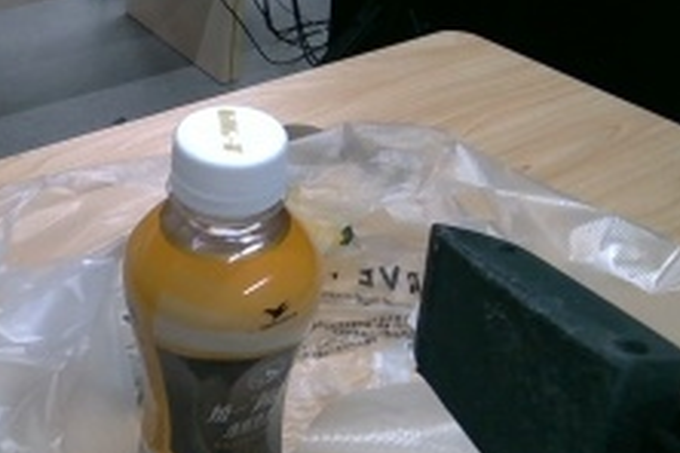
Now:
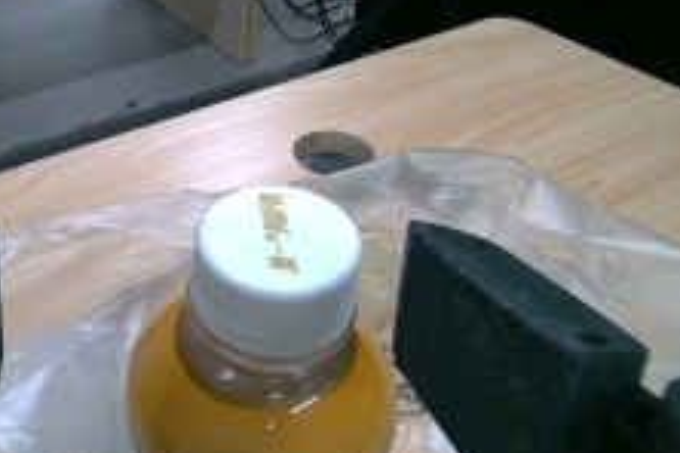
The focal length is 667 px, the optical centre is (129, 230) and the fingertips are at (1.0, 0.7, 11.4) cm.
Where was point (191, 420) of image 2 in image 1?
[169, 273]
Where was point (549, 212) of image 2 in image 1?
[467, 171]
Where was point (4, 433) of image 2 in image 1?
[20, 335]
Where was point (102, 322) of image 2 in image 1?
[101, 258]
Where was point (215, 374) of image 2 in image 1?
[187, 239]
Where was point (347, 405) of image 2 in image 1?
[283, 261]
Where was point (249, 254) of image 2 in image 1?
[211, 143]
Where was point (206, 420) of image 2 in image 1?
[180, 272]
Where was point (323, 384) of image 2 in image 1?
[265, 244]
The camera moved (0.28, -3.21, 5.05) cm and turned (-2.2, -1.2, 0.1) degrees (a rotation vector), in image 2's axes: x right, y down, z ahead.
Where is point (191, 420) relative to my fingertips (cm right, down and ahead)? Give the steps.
In image 1: (169, 273)
Lens distortion: small
Without the rotation = (169, 273) rotated by (2.2, 1.2, -0.1) degrees = (183, 247)
Disparity in y = 247 - 420 = -173 px
Pixels from centre = 247 - 230 = 17 px
Depth = (focal length * move down - pixels from centre * move ahead) / disparity = (667 * (-3.21) - 17 * 5.05) / (-173) = (-2141.07 - 85.85) / (-173) = -2226.92 / (-173) = 12.9 cm
Right of the camera = (x - centre x) * depth / focal length = (191 - 129) * 12.9 / 667 = 1.2 cm
Down from the camera = (y - centre y) * depth / focal length = (420 - 230) * 12.9 / 667 = 3.7 cm
From the fingertips = (right, down, depth) - fingertips = (1.2, 3.7, 12.9) - (1.0, 0.7, 11.4) = (0.2, 3.0, 1.5) cm
If I closed now, would that point be between the fingertips? no
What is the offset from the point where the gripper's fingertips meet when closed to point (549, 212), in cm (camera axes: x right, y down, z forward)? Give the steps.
In image 1: (467, 171)
Lens distortion: small
Without the rotation = (467, 171) rotated by (2.2, 1.2, -0.1) degrees = (486, 144)
Disparity in y = 144 - 212 = -68 px
Pixels from centre = 144 - 230 = -86 px
Depth = (focal length * move down - pixels from centre * move ahead) / disparity = (667 * (-3.21) - (-86) * 5.05) / (-68) = (-2141.07 - (-434.3)) / (-68) = -1706.77 / (-68) = 25.1 cm
Right of the camera ≈ 16.0 cm
Down from the camera ≈ -0.7 cm
From the fingertips = (right, down, depth) - fingertips = (16.0, -0.7, 25.1) - (1.0, 0.7, 11.4) = (15.0, -1.4, 13.7) cm
If I closed now, would that point be between the fingertips? no
